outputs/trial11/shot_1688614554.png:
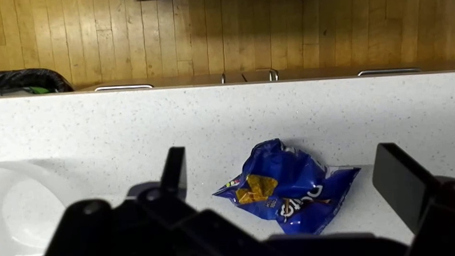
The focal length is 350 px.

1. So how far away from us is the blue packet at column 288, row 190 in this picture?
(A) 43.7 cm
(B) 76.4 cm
A
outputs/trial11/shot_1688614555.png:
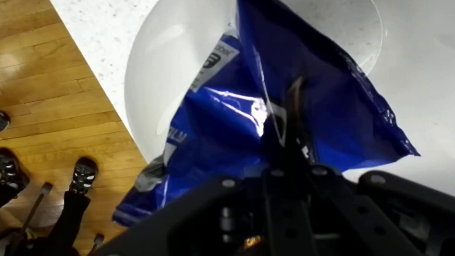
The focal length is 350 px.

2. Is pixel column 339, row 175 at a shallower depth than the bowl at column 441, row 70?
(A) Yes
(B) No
A
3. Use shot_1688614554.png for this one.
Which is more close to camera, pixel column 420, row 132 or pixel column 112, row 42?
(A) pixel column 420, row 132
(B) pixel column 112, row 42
A
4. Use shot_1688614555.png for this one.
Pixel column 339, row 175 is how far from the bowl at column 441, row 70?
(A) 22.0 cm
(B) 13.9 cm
B
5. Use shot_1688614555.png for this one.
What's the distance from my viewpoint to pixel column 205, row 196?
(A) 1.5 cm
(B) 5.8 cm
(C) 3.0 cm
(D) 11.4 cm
D
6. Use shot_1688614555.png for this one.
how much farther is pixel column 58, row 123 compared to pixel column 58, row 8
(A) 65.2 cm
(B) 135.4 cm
B
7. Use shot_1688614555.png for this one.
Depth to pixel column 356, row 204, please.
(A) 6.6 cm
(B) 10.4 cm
B
